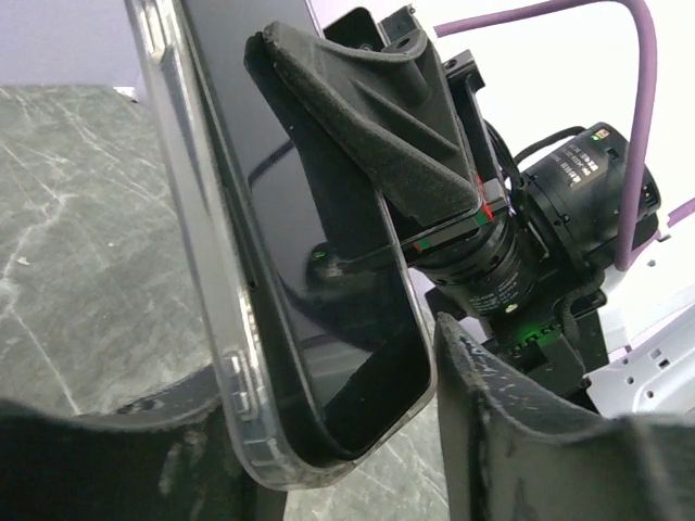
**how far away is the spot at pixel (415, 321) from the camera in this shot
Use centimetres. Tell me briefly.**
The depth of the spot at pixel (415, 321) is 12.8 cm.

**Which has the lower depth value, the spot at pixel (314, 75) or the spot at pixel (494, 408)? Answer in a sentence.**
Comparing the spot at pixel (314, 75) with the spot at pixel (494, 408), the nearer to the camera is the spot at pixel (494, 408).

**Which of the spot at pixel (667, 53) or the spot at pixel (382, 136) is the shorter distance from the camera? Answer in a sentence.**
Weighing the spot at pixel (667, 53) against the spot at pixel (382, 136) for camera distance, the nearer is the spot at pixel (382, 136).

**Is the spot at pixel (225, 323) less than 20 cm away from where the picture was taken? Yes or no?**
yes

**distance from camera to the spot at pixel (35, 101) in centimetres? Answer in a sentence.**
From the viewpoint of this photo, the spot at pixel (35, 101) is 60.3 cm away.

